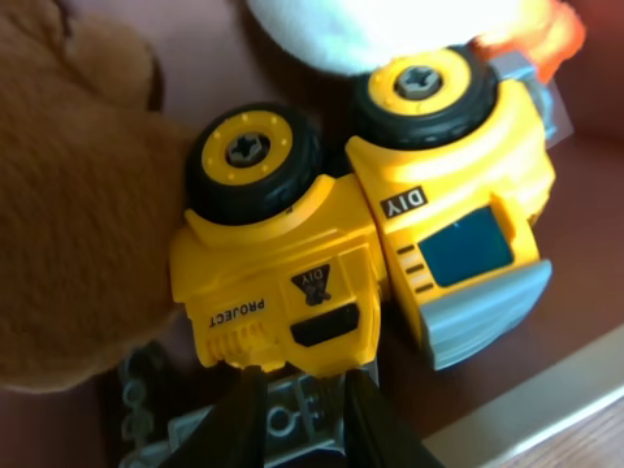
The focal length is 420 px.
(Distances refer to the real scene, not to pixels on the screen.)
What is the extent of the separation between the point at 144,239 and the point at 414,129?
0.199ft

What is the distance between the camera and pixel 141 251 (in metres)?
0.089

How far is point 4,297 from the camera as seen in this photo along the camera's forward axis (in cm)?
7.6

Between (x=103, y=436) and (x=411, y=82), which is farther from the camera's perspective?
(x=103, y=436)

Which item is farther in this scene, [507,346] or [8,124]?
[507,346]

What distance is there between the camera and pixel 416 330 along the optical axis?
0.093 m

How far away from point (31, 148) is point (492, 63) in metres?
0.096

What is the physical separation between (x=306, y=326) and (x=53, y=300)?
50mm

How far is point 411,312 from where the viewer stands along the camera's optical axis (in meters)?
0.091

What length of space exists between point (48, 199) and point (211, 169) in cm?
3.2

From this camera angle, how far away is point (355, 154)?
9.2 cm

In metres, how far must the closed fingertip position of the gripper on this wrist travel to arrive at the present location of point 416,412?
0.028

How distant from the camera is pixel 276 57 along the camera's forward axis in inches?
5.33

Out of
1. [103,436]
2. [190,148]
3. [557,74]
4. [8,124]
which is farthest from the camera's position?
[557,74]

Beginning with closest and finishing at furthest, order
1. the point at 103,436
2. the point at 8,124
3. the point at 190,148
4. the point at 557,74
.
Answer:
the point at 8,124, the point at 190,148, the point at 103,436, the point at 557,74

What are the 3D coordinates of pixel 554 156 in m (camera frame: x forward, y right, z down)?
(0.149, 0.085, -0.027)

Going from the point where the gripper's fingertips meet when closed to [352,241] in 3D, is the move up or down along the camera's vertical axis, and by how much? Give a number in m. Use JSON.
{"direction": "up", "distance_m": 0.033}

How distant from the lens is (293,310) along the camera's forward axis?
89mm

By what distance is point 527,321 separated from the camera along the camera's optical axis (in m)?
0.104

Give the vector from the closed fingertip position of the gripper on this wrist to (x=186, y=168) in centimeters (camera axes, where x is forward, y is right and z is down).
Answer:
(0.2, -2.7, -4.9)

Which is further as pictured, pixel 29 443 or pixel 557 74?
pixel 557 74

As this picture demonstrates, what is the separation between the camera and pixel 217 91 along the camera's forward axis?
5.43 inches

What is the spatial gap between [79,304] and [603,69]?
0.512 ft

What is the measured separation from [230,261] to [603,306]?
86mm

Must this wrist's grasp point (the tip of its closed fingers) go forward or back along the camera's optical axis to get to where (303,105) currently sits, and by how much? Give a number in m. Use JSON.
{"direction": "forward", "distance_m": 0.047}

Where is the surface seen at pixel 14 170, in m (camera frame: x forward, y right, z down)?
(0.075, -0.053, -0.011)

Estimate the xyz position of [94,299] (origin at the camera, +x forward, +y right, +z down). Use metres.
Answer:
(0.084, -0.044, 0.013)
